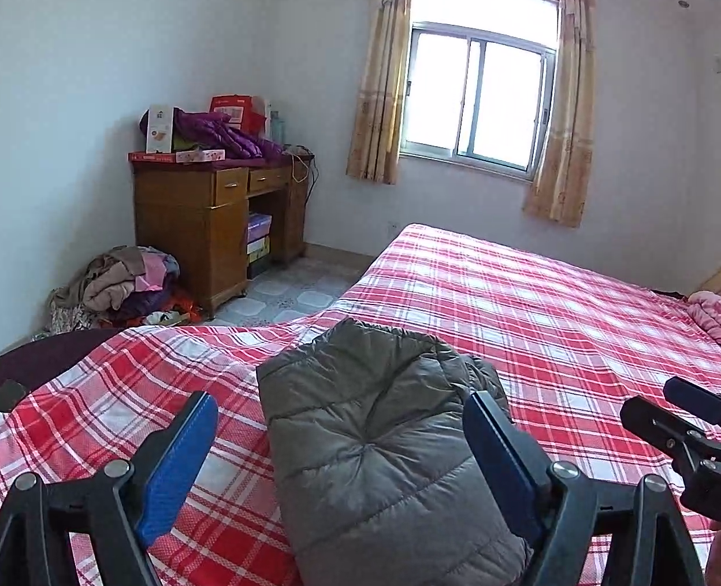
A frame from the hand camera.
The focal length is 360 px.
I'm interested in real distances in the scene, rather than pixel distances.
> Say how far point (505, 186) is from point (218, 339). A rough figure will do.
213 cm.
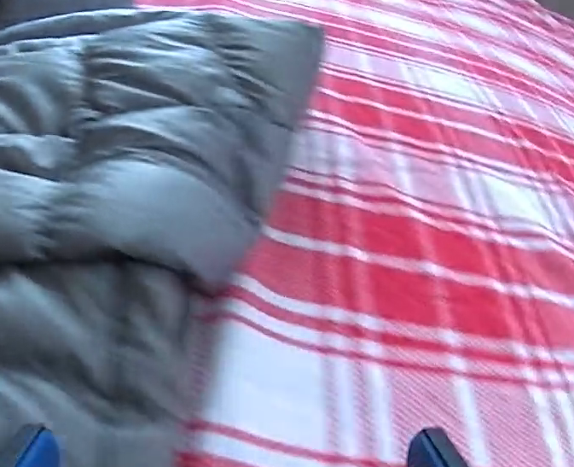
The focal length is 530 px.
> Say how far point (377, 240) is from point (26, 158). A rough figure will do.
16 cm.
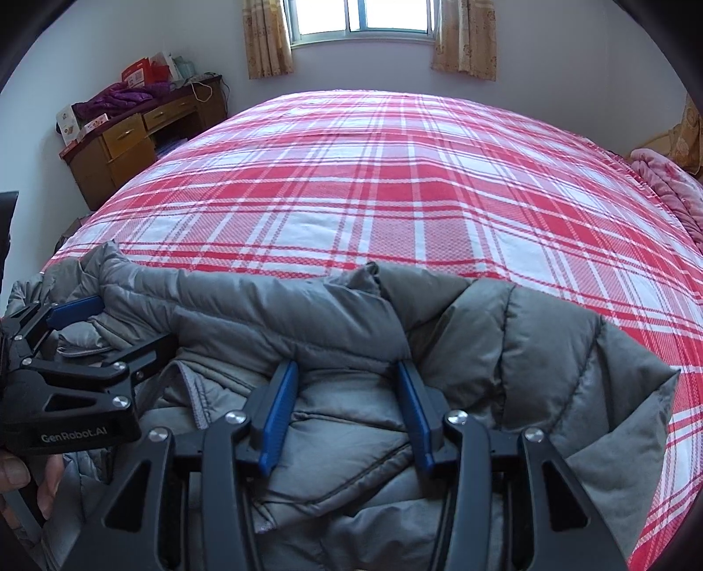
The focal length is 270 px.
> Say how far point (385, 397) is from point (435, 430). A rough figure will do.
3 cm.
